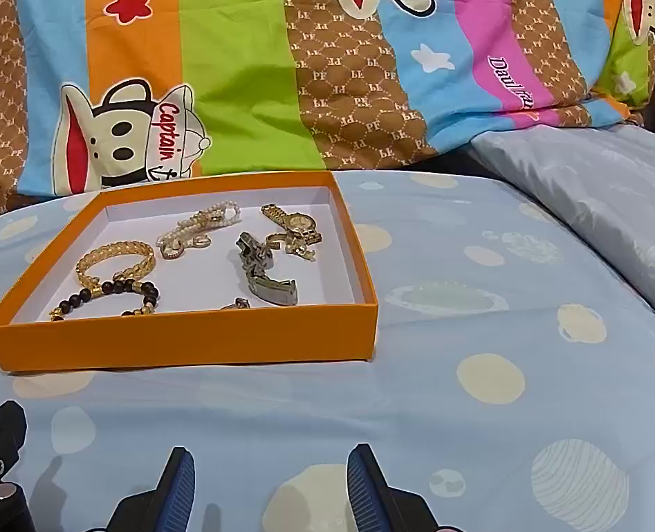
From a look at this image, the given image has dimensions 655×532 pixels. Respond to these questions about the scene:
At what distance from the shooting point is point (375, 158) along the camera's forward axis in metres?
0.529

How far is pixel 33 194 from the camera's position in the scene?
1.567 feet

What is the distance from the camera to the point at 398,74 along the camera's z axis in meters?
0.561

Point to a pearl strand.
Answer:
(198, 228)

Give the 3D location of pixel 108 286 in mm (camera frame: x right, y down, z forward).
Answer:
(-139, 9, 250)

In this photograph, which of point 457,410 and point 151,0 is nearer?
point 457,410

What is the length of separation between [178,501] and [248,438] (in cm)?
7.3

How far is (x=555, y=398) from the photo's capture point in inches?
7.03

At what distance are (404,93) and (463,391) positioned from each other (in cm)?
45.5

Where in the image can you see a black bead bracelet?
(105,299)

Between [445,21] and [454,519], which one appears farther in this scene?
[445,21]

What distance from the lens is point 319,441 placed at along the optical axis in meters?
0.160

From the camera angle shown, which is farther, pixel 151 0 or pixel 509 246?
pixel 151 0

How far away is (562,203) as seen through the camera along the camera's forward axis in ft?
1.164

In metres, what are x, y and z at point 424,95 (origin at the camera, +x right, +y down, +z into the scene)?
(0.134, -0.234, 0.543)

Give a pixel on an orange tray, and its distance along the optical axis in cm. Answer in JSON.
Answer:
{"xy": [185, 342], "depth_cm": 18.6}

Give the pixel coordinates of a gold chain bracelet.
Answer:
[115, 263]

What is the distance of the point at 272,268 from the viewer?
0.912 ft

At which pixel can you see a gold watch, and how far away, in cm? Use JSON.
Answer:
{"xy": [295, 225], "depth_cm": 31.3}

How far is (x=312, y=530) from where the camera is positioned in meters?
0.125

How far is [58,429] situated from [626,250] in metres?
0.390

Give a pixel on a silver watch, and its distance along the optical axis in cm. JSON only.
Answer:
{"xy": [258, 277], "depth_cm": 25.0}

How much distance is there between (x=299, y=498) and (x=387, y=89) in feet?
1.765
